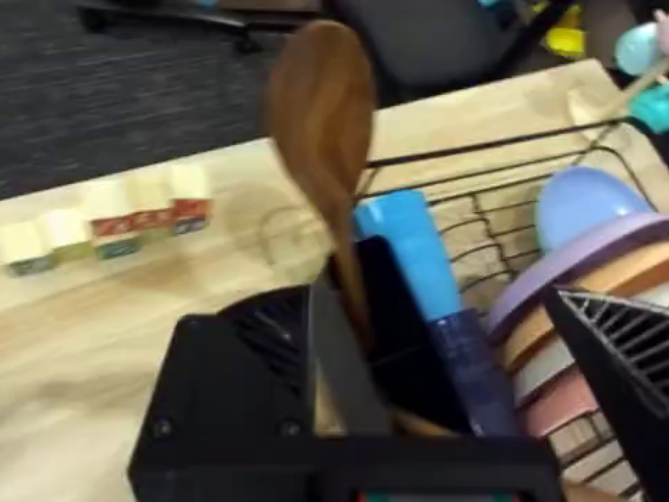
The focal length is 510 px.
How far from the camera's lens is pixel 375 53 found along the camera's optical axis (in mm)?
1246

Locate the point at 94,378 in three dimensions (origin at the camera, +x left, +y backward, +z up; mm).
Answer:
(174, -362, -92)

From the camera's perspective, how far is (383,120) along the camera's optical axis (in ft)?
1.840

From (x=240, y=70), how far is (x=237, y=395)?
1664mm

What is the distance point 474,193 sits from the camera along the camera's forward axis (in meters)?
0.558

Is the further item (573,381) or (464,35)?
(464,35)

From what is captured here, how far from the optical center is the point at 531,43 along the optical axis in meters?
1.425

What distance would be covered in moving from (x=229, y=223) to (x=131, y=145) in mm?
1101

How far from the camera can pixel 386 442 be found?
103mm

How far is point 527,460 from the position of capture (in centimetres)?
9.6

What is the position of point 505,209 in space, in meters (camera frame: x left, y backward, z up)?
(-0.186, -0.561, 0.045)

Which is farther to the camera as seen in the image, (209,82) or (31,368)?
(209,82)

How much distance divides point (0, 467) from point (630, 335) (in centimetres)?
36.9

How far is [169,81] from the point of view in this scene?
153.4cm

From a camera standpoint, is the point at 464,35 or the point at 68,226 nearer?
the point at 68,226

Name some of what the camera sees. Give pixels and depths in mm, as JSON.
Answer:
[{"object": "black utensil holder", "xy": [413, 347], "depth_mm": 332}]

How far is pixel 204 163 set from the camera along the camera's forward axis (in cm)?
45.9

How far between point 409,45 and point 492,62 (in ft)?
0.812
